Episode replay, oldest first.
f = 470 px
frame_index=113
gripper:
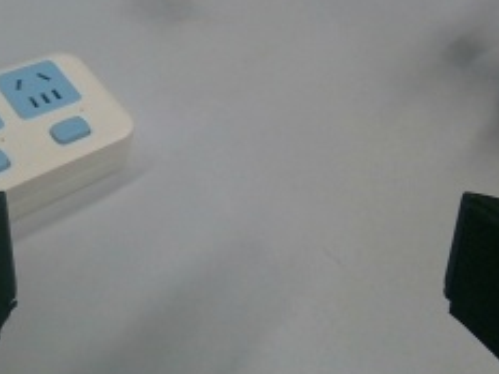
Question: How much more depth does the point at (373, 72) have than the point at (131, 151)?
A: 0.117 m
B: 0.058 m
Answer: A

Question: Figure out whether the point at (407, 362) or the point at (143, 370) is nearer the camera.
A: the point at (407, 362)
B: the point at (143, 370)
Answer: B

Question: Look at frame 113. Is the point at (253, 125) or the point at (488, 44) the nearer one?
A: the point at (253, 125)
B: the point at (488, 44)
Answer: A

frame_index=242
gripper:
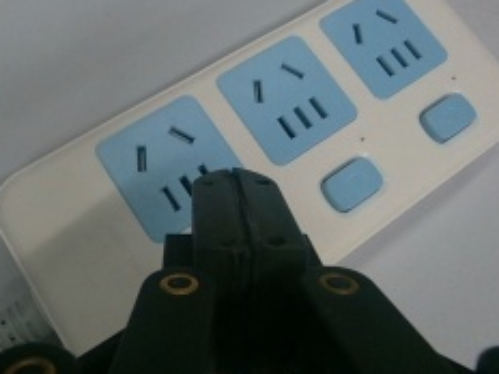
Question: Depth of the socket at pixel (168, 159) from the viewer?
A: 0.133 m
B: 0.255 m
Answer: A

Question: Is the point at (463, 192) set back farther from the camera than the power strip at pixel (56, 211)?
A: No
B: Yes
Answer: B

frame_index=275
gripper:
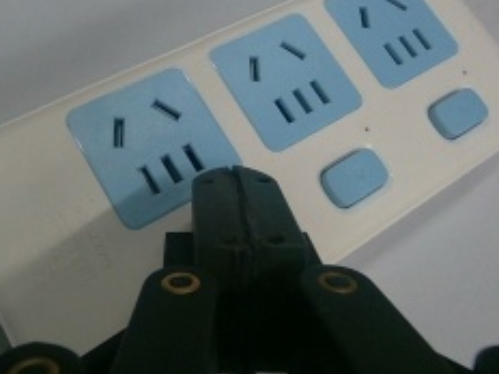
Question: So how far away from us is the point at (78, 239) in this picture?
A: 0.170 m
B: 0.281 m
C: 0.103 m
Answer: C

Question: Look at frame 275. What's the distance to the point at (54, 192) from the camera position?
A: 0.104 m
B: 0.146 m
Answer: A

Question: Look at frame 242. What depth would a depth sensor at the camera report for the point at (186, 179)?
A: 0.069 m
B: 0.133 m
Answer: B

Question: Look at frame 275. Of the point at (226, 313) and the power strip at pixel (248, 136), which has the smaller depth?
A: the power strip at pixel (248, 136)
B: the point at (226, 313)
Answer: B

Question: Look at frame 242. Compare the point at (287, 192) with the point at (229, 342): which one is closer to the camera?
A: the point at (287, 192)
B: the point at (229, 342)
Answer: B

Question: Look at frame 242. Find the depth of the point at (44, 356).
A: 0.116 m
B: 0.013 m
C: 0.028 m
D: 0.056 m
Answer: D

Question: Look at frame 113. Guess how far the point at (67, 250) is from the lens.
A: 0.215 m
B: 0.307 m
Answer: A

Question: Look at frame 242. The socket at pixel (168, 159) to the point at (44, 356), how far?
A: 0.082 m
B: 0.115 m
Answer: A

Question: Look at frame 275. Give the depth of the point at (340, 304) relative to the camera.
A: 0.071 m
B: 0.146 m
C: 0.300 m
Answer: A

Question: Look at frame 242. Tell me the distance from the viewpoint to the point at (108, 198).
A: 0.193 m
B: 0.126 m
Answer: B

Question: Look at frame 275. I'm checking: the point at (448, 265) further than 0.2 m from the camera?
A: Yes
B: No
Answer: B

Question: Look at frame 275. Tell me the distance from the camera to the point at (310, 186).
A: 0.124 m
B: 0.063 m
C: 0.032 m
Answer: A

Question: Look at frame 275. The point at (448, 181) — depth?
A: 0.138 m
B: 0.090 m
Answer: A

